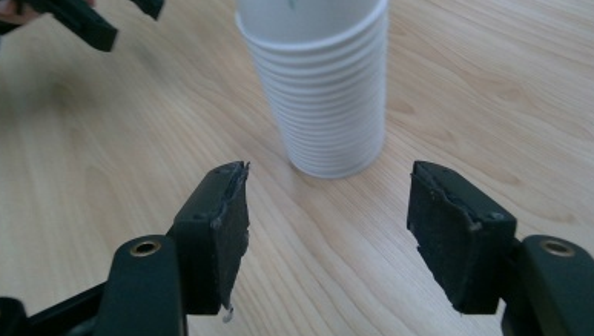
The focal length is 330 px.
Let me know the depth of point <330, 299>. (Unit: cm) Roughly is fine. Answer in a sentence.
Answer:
The depth of point <330, 299> is 19 centimetres.
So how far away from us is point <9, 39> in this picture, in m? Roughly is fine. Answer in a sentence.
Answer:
Point <9, 39> sits 0.43 metres from the camera.
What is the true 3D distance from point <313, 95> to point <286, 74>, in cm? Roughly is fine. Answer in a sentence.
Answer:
The direct distance between point <313, 95> and point <286, 74> works out to 2 centimetres.
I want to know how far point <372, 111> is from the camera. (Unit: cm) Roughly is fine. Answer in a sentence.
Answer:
Along the camera's viewing axis, point <372, 111> is 19 centimetres out.
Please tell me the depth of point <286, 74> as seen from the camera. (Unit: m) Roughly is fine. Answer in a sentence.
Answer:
From where the picture was taken, point <286, 74> is about 0.16 metres away.
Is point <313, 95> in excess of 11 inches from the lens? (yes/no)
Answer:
no
